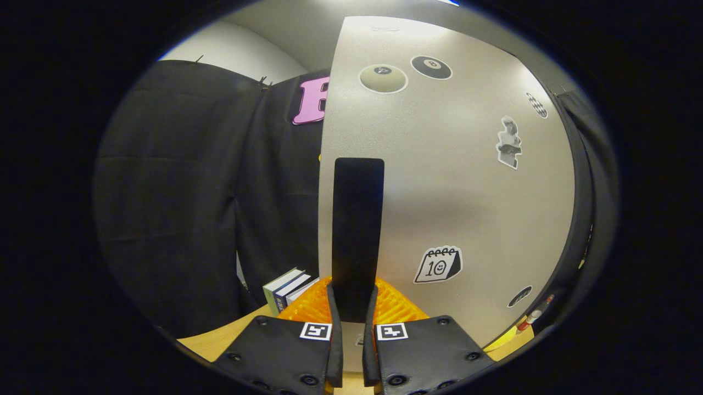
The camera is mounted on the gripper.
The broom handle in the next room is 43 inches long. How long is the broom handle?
The broom handle is 43 inches long.

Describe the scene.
A gripper with black and orange parts is in front of a large silver-grey panel that has a tall black handle and several stickers or magnets. Dark curtains hang behind it, with a pink letter on the fabric. A few books and a light wooden surface are visible below.

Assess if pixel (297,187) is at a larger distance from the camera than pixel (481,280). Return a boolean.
true

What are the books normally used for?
They are normally used for reading.

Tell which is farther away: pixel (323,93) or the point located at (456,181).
pixel (323,93)

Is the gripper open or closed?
Nearly closed, with a small gap.

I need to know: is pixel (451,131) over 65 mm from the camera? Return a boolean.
true

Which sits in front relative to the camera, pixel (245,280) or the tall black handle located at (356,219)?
tall black handle located at (356,219)

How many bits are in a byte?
Eight bits

